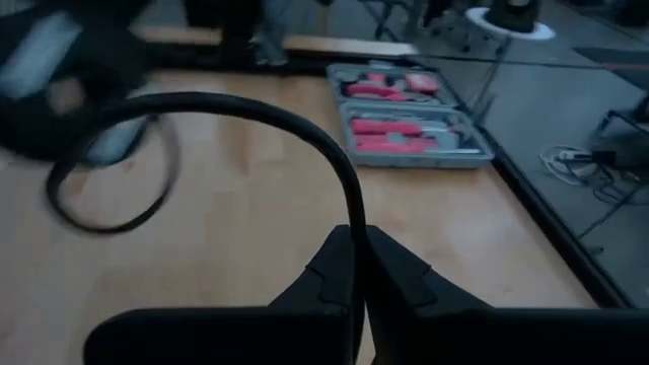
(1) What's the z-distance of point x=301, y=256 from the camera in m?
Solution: about 0.32 metres
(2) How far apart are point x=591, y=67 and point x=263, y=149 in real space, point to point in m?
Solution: about 4.00 metres
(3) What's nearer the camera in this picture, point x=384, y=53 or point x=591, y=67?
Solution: point x=384, y=53
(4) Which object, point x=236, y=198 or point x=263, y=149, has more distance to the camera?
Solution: point x=263, y=149
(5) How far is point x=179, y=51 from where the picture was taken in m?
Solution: about 0.54 metres
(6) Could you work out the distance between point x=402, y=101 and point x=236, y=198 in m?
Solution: about 0.31 metres
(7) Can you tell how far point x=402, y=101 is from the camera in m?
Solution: about 0.53 metres
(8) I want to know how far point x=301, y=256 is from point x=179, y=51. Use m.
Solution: about 0.43 metres
